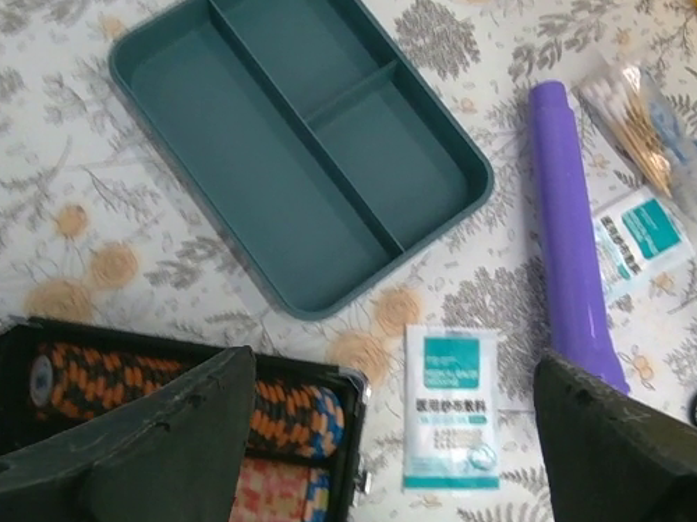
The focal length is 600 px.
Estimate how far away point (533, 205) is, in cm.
40.6
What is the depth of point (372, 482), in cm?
36.3
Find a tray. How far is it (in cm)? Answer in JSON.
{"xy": [301, 125], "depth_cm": 37.5}
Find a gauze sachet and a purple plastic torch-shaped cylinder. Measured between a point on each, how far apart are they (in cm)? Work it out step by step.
Gauze sachet: pixel (449, 439), depth ≈ 36.9 cm
Purple plastic torch-shaped cylinder: pixel (580, 340), depth ≈ 35.6 cm
Difference in the image plane ≈ 9.9 cm
Depth difference = 36.9 - 35.6 = 1.3 cm
Distance = √(difference in the image plane² + depth difference²) = √(9.9² + 1.3²) = 10.0 cm
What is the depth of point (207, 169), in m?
0.382
